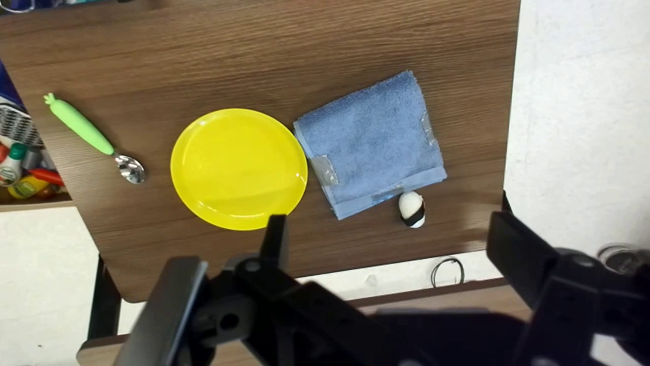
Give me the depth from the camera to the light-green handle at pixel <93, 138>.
Depth: 0.471 metres.
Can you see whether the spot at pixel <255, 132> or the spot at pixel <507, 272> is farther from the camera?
The spot at pixel <255, 132> is the more distant one.
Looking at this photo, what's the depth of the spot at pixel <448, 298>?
Looks like 0.492 metres.
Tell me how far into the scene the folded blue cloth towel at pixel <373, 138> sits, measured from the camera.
That's 0.499 metres.
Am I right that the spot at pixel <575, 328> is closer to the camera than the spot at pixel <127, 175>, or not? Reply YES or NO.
YES.
